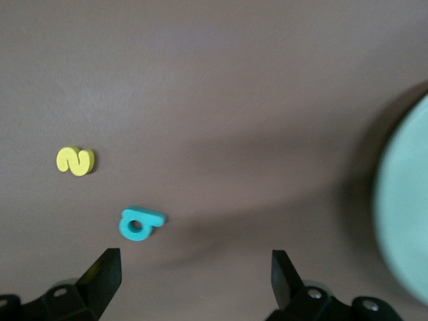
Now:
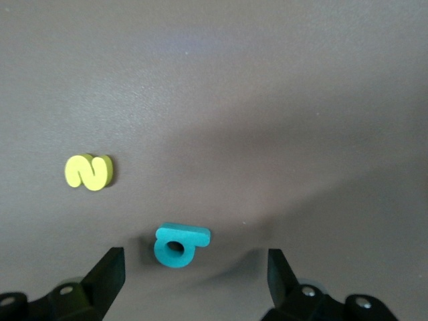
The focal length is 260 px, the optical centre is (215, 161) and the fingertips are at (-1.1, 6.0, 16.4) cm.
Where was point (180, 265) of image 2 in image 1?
[139, 239]
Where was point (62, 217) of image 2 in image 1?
[50, 194]
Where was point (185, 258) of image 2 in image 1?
[143, 234]
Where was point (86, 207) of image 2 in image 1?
[70, 188]
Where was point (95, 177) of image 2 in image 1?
[80, 165]
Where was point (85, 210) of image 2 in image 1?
[69, 190]
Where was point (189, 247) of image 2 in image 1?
[146, 226]
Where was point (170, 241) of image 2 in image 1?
[133, 220]
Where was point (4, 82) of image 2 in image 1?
[9, 77]
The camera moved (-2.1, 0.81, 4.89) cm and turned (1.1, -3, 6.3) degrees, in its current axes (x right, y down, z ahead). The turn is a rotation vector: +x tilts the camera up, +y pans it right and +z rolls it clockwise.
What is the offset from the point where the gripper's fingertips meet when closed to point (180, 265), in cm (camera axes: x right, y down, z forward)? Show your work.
Same point in image 1: (139, 239)
Lens distortion: small
With the camera's turn undone = (139, 239) rotated by (-1.1, 3, -6.3) degrees = (162, 251)
Shift in x = 162 - 180 = -18 px
Pixels from centre = 162 - 215 = -53 px
Depth = (focal length * move right - pixels from centre * move ahead) / shift = (260 * (-2.1) - (-53) * 4.89) / (-18) = (-546 - (-259.17)) / (-18) = -286.83 / (-18) = 15.9 cm
Right of the camera = (x - centre x) * depth / focal length = (180 - 215) * 15.9 / 260 = -2.1 cm
Down from the camera = (y - centre y) * depth / focal length = (265 - 161) * 15.9 / 260 = 6.4 cm
Offset = (right, down, depth) - fingertips = (-2.1, 6.4, 15.9) - (-1.1, 6.0, 16.4) = (-1.0, 0.4, -0.5) cm
Between the fingers? yes
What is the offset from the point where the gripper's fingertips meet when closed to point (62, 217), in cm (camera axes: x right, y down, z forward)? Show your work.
Same point in image 1: (50, 194)
Lens distortion: small, but the point shifts too little to triangulate reliably
Estimated depth: about 16.0 cm
Right of the camera = (x - centre x) * depth / focal length = (62 - 215) * 16.0 / 260 = -9.4 cm
Down from the camera = (y - centre y) * depth / focal length = (217 - 161) * 16.0 / 260 = 3.4 cm
Offset = (right, down, depth) - fingertips = (-9.4, 3.4, 16.0) - (-1.1, 6.0, 16.4) = (-8.3, -2.6, -0.4) cm
Between the fingers? no
